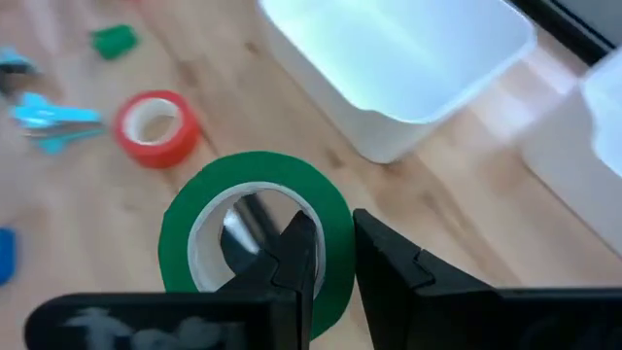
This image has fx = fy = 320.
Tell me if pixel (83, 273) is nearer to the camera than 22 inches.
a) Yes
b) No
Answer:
a
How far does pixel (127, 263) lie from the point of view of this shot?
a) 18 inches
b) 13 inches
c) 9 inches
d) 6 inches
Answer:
c
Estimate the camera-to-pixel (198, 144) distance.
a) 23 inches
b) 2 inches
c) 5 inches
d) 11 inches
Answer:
d
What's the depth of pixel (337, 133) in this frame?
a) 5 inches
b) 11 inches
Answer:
b
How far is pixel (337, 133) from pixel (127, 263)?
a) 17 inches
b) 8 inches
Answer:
b
